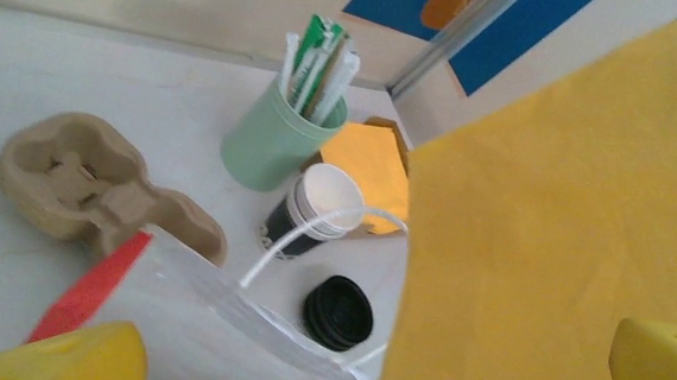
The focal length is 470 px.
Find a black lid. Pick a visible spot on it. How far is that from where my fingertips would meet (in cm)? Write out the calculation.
Where the fingertips would meet: pixel (376, 344), depth ≈ 9.4 cm
Black lid: pixel (337, 314), depth ≈ 59.4 cm
Ahead = object depth - fingertip depth = 59.4 - 9.4 = 50.0 cm
Right of the fingertips ≈ -4.1 cm
Down from the fingertips ≈ 14.8 cm
Distance = √(ahead² + right² + down²) = √(50.0² + (-4.1)² + 14.8²) = 52.3 cm
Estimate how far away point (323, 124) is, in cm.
63.8
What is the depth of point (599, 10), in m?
0.793
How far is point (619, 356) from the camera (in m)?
0.091
